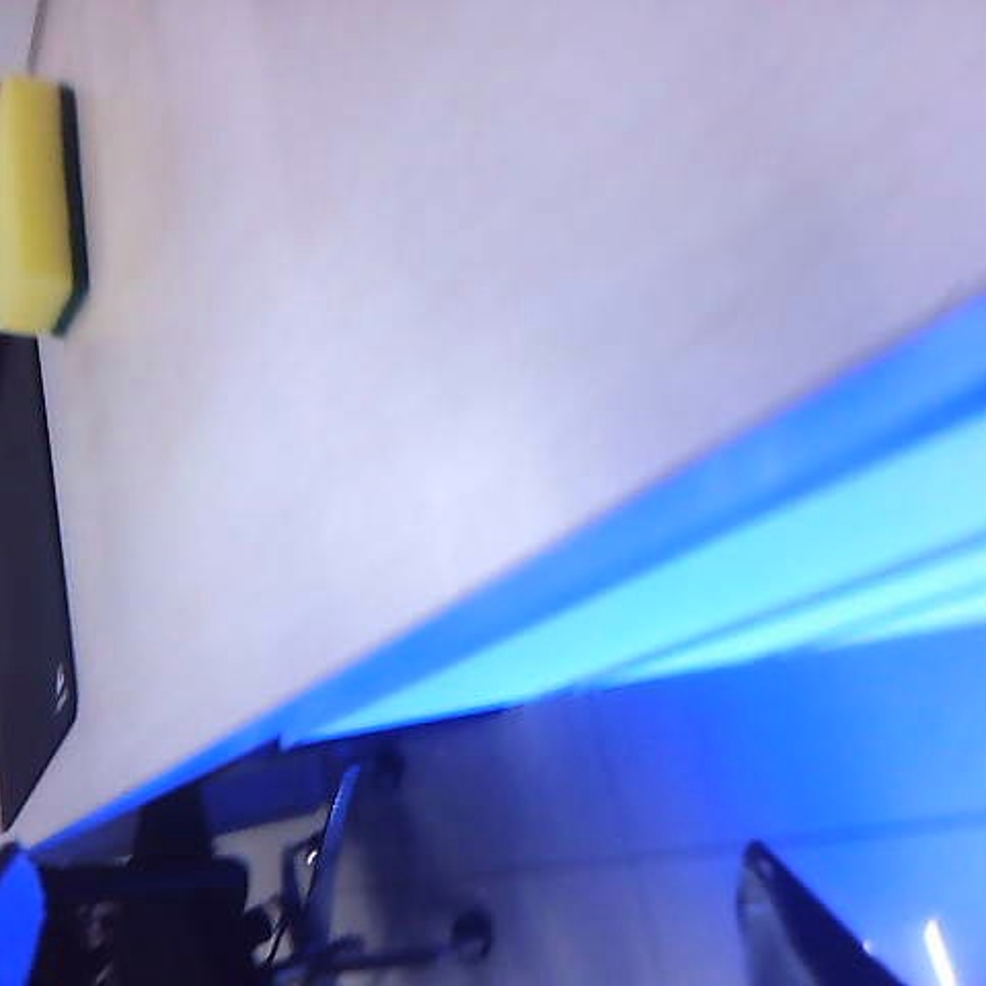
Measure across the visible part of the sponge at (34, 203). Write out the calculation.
Actual span ~ 11.8 cm
Endpoints: (26, 77), (43, 333)
Span in the image = sqrt((43 - 26)**2 + (333 - 77)**2) = 257 px
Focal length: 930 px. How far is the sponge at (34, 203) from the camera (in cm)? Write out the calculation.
Distance from the camera = focal length * actual span / span in the image = 930 * 11.8 / 257 = 42.7 cm
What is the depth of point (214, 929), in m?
1.538
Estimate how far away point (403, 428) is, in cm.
19.2
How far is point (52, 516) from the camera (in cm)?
51.6
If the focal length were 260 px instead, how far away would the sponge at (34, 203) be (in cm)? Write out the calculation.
Distance from the camera = focal length * actual span / span in the image = 260 * 11.8 / 257 = 11.9 cm
